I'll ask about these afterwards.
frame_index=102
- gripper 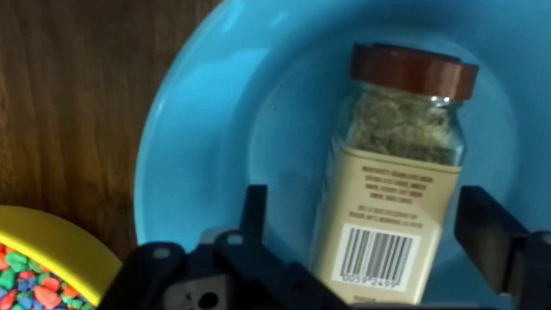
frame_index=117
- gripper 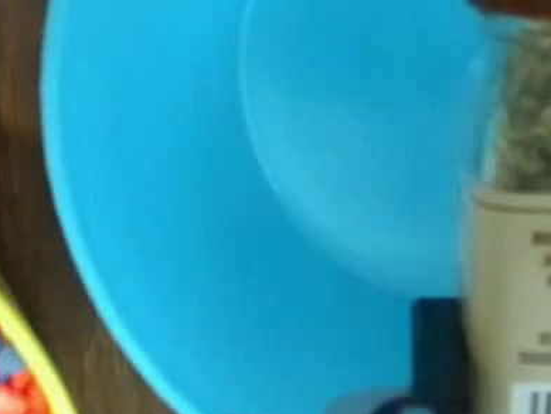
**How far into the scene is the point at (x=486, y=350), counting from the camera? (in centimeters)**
13.9 centimetres

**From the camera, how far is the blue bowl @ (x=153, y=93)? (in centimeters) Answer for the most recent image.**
21.1 centimetres

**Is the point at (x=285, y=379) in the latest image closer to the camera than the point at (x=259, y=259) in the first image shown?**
No

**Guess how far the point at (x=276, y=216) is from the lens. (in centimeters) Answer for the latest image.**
25.1 centimetres

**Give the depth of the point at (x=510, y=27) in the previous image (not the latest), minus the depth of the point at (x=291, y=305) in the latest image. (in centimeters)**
-9.0 centimetres

